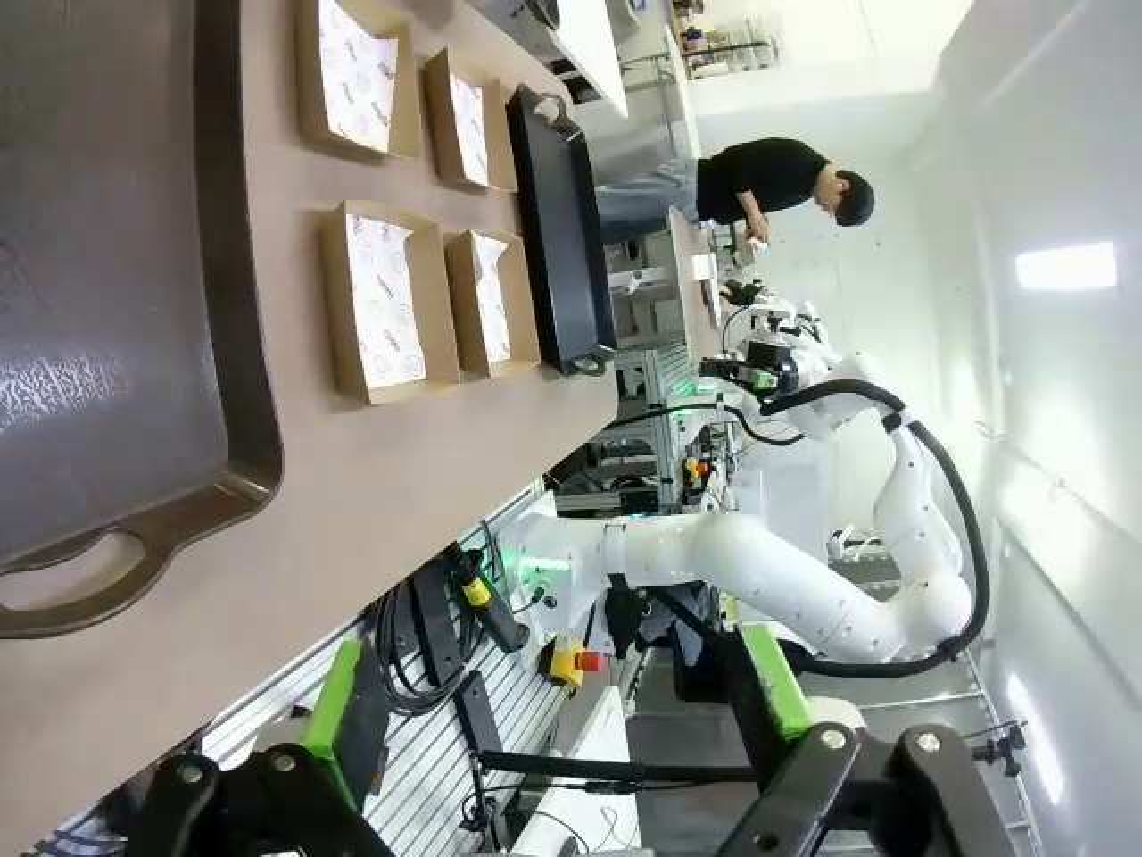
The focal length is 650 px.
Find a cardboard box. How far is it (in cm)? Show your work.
Pixel: (389, 375)
Edges: (376, 204), (401, 399)
Apparent size = sqrt((401 - 376)**2 + (399 - 204)**2) = 197 px
True size ~ 15.3 cm
Depth = focal length * true size / apparent size = 650 * 15.3 / 197 = 50.5 cm
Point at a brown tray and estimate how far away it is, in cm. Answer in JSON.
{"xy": [140, 424], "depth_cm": 27.3}
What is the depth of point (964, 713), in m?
3.345
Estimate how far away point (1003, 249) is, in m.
3.002
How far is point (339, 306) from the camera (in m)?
0.417
